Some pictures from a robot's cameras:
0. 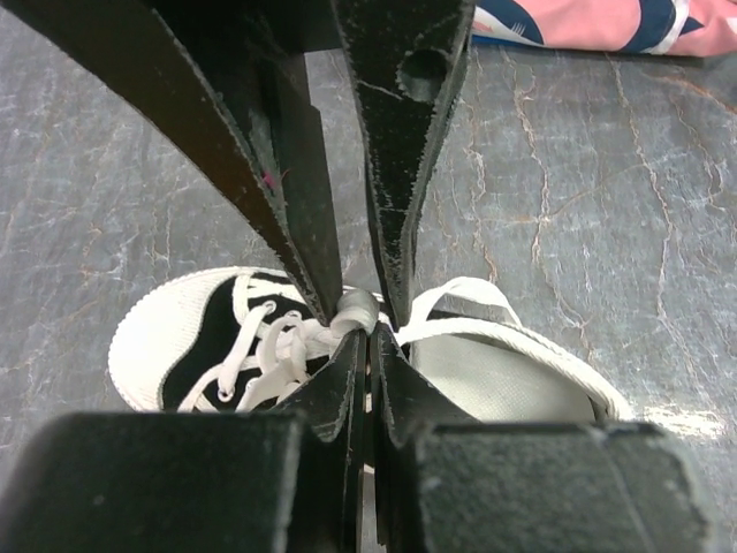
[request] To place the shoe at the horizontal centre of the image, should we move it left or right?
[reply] right
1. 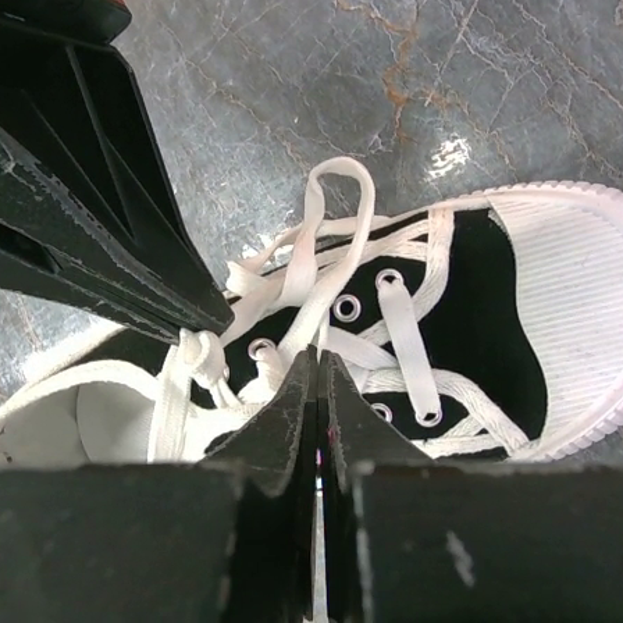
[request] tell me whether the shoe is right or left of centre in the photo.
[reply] right
